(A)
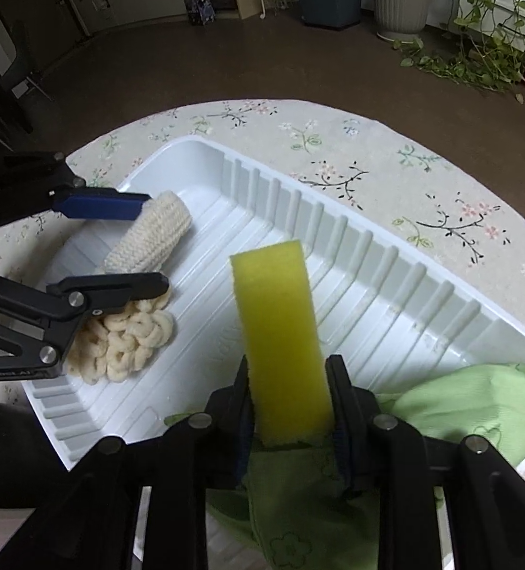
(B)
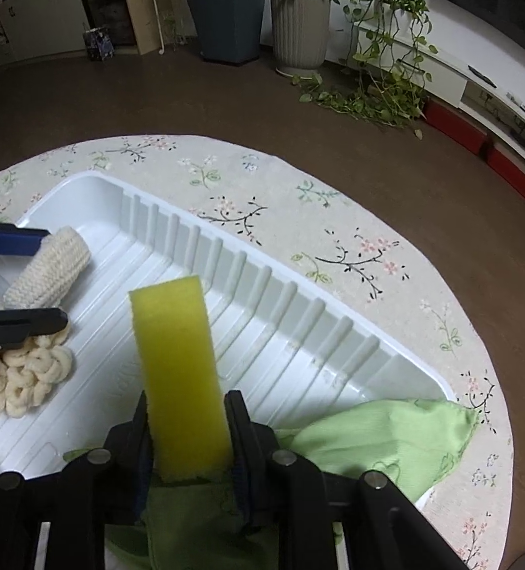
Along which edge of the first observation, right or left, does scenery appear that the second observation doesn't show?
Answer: Left
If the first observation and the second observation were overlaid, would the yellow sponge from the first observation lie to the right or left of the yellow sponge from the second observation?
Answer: Right
